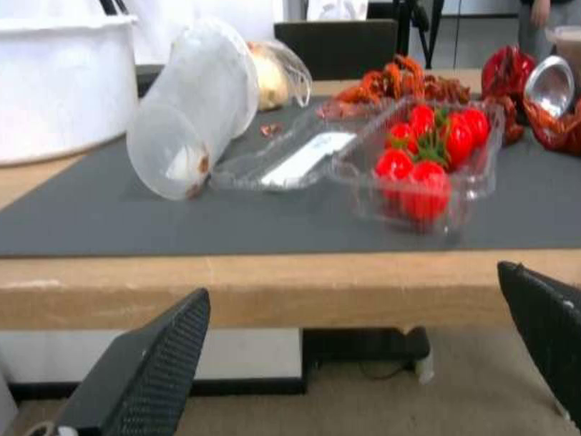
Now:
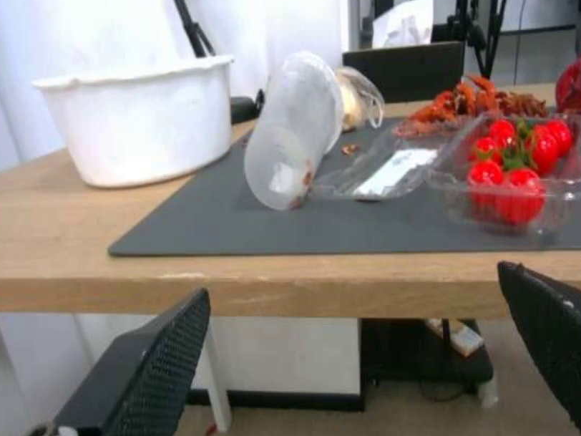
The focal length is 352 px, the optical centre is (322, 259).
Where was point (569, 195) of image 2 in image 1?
[471, 194]
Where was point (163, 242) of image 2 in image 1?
[20, 239]
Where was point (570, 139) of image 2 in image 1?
[486, 128]
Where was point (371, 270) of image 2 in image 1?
[260, 276]
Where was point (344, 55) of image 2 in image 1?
[275, 26]
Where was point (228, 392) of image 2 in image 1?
hidden
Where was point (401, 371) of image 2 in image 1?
[342, 352]
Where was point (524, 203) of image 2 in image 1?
[427, 200]
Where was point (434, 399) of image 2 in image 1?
[375, 377]
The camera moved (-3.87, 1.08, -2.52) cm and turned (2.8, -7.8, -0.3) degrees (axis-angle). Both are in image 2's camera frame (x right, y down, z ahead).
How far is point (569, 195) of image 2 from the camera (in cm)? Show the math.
Match in image 1: (471, 194)
Lens distortion: small, but non-square pixels can throw off triangulation
Depth by eye ≈ 20.2 cm
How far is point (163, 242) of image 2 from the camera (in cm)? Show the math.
Match in image 1: (20, 239)
Lens distortion: small
Corrected for the turn = (20, 239) rotated by (-2.8, 7.8, 0.3) degrees = (95, 256)
Disparity in x = 95 - 163 = -68 px
Pixels from centre = 95 - 322 = -227 px
Depth = (focal length · move right - pixels from centre · move ahead) / disparity = (352 · (-3.87) - (-227) · (-2.52)) / (-68) = (-1362.24 - 572.04) / (-68) = -1934.28 / (-68) = 28.4 cm
